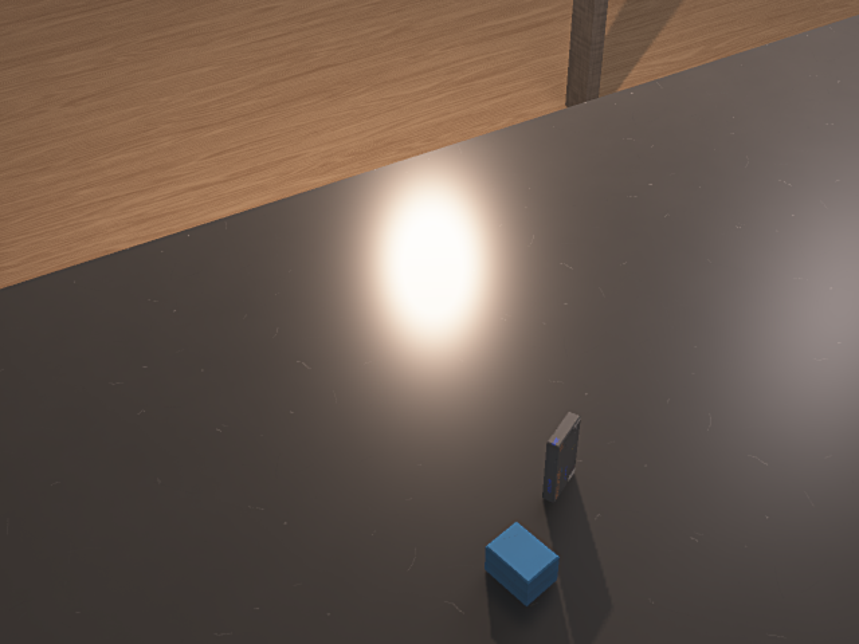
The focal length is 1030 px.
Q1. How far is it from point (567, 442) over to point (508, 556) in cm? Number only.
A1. 8.0

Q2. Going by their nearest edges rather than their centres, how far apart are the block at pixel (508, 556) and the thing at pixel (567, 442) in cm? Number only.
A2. 4.0

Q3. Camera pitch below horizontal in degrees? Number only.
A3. 43

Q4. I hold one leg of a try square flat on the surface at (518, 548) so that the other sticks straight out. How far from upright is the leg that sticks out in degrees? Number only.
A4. 0

